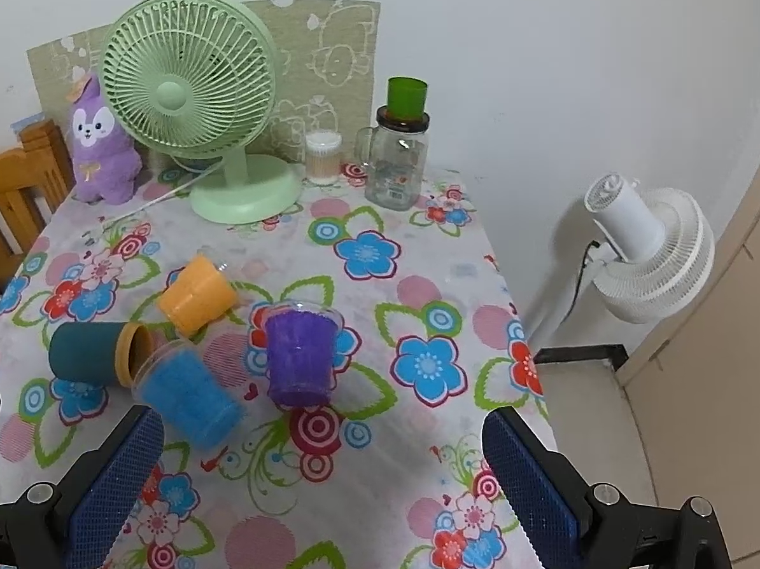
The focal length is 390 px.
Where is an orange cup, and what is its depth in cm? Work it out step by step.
Pixel: (197, 294)
Edge pixels: (167, 318), (223, 275)
Apparent size = √((223 − 167)² + (318 − 275)²) = 71 px
Actual size ≈ 7.2 cm
Depth = focal length × actual size ÷ apparent size = 390 × 7.2 ÷ 71 = 39.5 cm
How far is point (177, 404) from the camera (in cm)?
30.0
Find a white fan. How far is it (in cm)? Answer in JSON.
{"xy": [644, 246], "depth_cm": 52.3}
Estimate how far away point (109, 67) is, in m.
0.34
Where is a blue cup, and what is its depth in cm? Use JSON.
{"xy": [192, 402], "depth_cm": 30.2}
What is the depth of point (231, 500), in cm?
29.9
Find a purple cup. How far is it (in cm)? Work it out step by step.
Pixel: (300, 358)
Edge pixels: (267, 357), (334, 357)
Apparent size = 334 − 267 = 67 px
Actual size ≈ 6.0 cm
Depth = focal length × actual size ÷ apparent size = 390 × 6.0 ÷ 67 = 34.9 cm
